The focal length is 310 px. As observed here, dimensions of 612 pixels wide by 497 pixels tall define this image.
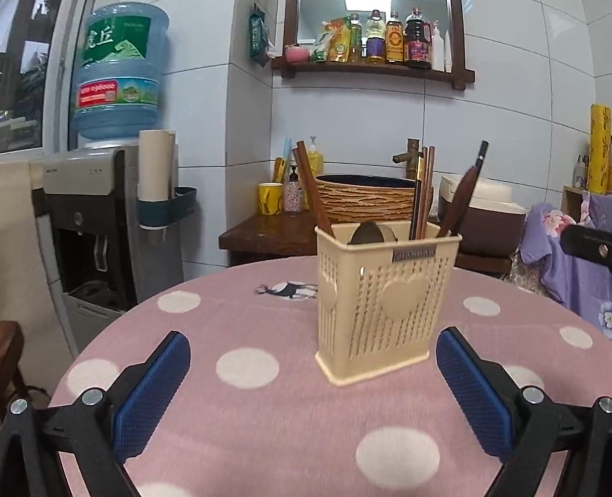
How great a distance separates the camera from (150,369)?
0.081 meters

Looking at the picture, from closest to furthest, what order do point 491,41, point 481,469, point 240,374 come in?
1. point 481,469
2. point 240,374
3. point 491,41

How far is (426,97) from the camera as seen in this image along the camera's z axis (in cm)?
99.5

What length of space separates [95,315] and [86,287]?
0.120m

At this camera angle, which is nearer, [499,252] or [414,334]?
[414,334]

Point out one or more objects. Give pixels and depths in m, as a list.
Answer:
- cream holder (383, 304): 0.276 m

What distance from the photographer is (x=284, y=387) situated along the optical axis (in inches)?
11.51

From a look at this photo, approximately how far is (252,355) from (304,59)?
1012mm

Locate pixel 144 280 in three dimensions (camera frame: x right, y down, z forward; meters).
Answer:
(-0.427, 0.085, 0.735)

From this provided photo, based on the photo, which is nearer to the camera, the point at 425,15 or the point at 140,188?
the point at 140,188

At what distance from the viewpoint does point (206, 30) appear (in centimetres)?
69.3

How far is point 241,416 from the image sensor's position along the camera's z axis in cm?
25.0

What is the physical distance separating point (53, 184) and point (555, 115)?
1.776 m

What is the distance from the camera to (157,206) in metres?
0.646

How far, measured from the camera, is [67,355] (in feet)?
2.432

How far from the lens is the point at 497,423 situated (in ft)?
0.197

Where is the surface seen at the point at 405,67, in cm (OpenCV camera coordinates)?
(34.4, -62.9, 89.5)

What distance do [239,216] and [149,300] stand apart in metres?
0.527
